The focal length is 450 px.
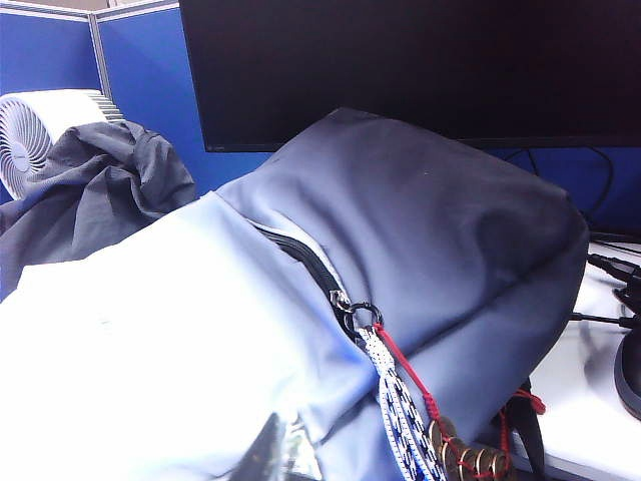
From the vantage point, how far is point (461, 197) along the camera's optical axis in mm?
327

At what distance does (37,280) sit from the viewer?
1.260 feet

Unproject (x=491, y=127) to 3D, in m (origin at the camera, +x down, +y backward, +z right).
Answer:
(-0.128, -0.525, 0.189)

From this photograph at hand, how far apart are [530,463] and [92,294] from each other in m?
0.327

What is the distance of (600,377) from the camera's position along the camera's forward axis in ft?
1.093

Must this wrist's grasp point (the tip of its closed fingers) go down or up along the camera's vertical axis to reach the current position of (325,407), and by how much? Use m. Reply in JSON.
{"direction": "down", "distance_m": 0.059}

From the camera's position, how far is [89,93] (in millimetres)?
801

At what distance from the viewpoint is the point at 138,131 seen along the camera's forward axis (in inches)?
20.36

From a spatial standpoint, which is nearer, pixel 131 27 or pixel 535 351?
pixel 535 351

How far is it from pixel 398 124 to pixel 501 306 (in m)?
0.202

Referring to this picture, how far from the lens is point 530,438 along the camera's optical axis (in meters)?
0.271

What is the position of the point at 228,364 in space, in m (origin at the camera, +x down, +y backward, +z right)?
(0.080, -0.293, -0.063)

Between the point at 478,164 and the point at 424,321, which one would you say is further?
the point at 478,164

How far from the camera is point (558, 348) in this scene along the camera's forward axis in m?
0.372

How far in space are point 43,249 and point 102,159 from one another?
0.112m

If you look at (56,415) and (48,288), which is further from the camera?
(48,288)

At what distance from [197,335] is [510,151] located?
491 millimetres

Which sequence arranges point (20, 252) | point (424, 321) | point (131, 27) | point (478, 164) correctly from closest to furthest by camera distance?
point (424, 321) < point (478, 164) < point (20, 252) < point (131, 27)

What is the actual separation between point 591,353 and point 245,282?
10.89 inches

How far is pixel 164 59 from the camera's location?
2.859 feet

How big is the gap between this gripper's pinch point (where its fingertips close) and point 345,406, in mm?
174

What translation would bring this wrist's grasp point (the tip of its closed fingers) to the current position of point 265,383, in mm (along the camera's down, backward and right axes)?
(51, -184, -28)

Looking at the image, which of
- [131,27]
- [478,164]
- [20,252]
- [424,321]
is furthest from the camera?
[131,27]

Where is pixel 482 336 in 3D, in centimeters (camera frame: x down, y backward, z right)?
(5.9, -27.9, 9.5)

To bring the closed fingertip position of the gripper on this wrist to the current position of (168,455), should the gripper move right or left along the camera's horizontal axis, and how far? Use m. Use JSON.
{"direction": "left", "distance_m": 0.080}

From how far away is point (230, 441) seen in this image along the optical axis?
0.261 meters

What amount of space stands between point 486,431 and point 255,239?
198mm
